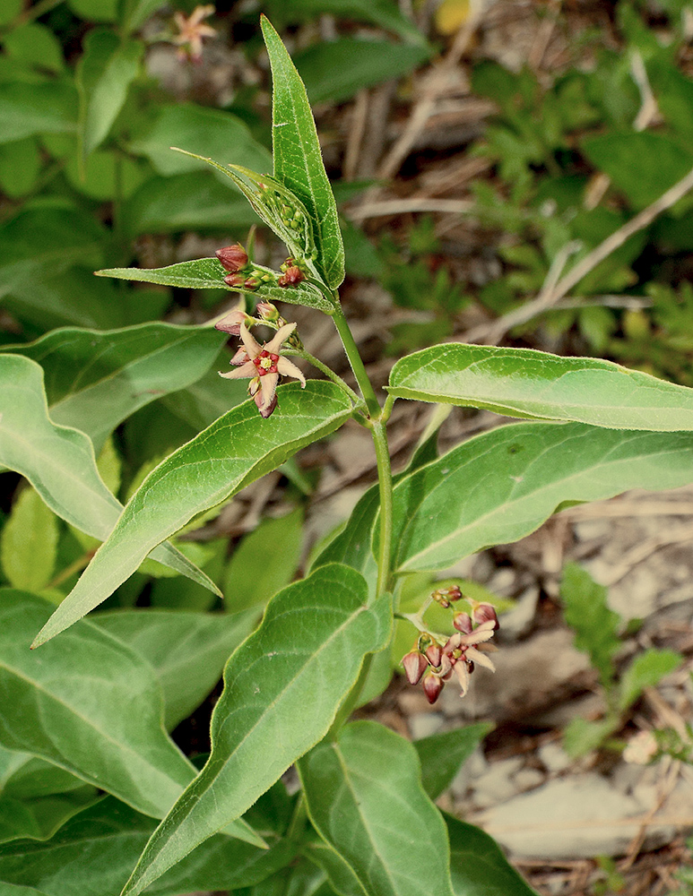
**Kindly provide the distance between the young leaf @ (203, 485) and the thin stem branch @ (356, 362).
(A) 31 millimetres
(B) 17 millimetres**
A

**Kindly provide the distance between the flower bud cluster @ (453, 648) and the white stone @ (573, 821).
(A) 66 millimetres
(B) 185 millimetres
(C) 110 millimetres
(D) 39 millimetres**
C

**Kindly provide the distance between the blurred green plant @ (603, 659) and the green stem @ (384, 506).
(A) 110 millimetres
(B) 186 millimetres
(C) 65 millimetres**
A

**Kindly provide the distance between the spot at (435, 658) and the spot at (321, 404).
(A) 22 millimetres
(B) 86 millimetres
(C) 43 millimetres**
C

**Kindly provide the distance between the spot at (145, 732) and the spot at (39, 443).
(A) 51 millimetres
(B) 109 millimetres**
A

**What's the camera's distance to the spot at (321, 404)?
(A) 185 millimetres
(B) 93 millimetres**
A

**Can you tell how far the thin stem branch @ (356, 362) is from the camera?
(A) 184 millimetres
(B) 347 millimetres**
A

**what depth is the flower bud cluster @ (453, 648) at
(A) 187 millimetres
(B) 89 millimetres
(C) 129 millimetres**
A

